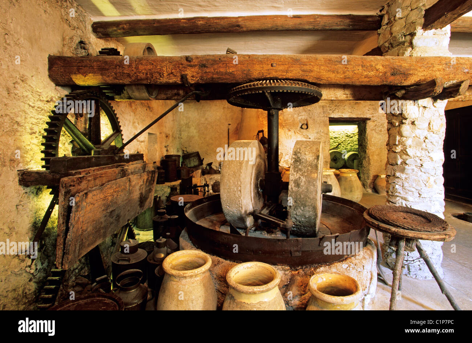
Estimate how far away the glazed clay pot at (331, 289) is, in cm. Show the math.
Edge pixels: (309, 291), (362, 291)
Actual size ~ 35.6 cm
Apparent size = 362 - 309 = 53 px
Focal length ~ 230 px
Depth = focal length * actual size / apparent size = 230 * 35.6 / 53 = 154.5 cm
